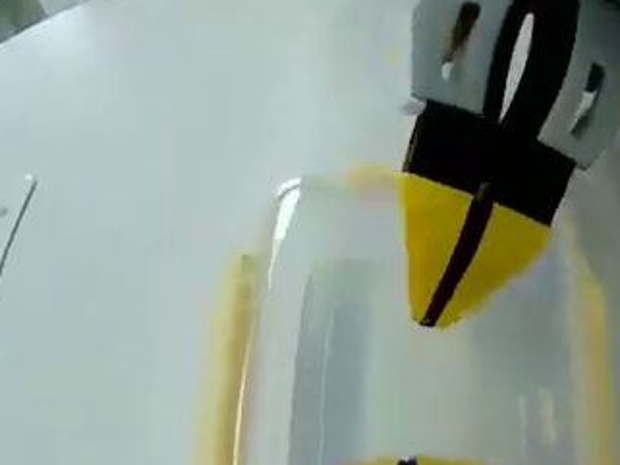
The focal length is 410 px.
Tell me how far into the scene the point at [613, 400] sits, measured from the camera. Its depth is about 0.163 metres.
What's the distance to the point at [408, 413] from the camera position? Approximately 0.189 metres.
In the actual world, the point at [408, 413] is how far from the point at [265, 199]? It's about 0.164 metres.
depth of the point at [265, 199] Close to 0.275 metres.
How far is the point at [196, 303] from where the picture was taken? 0.246 metres.
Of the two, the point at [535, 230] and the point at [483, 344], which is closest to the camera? The point at [535, 230], I think.
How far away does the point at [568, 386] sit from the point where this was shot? It's roughly 0.174 metres from the lens.
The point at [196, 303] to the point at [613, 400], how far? The distance is about 0.254 metres.
